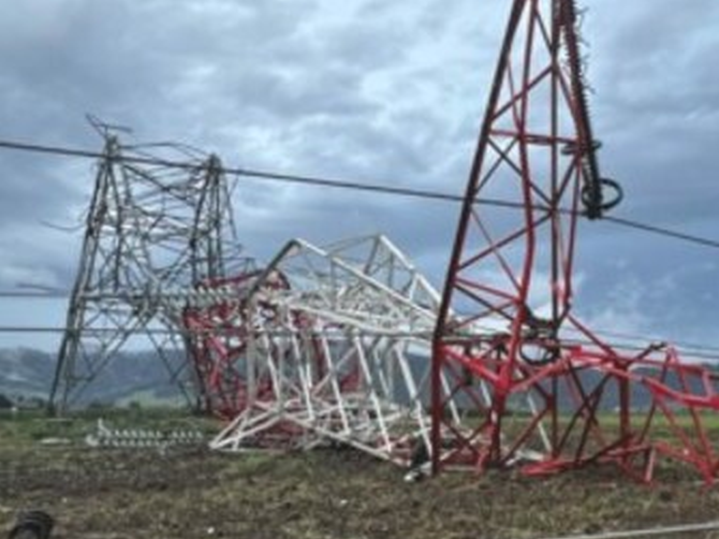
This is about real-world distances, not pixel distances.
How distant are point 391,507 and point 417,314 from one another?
26.2 ft

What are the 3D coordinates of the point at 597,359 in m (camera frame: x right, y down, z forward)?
(3.73, 1.42, 14.55)

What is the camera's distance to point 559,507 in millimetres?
11024

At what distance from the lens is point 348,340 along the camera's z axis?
68.5 ft

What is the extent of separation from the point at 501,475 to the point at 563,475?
1.08 m

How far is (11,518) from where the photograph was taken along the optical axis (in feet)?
34.8

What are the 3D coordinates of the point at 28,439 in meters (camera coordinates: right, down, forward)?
(-9.80, 5.10, 28.46)

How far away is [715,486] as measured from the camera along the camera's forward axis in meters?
12.5

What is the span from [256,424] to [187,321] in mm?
10651

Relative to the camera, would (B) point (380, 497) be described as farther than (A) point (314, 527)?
Yes

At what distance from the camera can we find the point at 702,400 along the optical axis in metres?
12.2

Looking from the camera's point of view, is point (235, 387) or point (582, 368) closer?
point (582, 368)

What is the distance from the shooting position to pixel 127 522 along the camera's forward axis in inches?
413

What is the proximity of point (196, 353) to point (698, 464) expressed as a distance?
24.2 metres

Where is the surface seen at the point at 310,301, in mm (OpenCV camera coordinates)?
(-1160, 810, 22794)

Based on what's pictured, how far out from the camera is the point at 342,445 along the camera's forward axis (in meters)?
21.6

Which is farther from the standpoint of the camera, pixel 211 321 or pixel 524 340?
pixel 211 321

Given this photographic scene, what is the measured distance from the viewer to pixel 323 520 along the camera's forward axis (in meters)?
10.5

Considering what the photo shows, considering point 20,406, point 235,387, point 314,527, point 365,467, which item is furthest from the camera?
point 20,406

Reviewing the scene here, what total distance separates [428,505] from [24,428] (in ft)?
84.4

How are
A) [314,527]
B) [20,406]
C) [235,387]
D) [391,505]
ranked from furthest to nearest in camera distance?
[20,406], [235,387], [391,505], [314,527]

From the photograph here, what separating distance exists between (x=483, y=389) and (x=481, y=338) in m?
1.01

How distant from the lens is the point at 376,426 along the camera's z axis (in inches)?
822
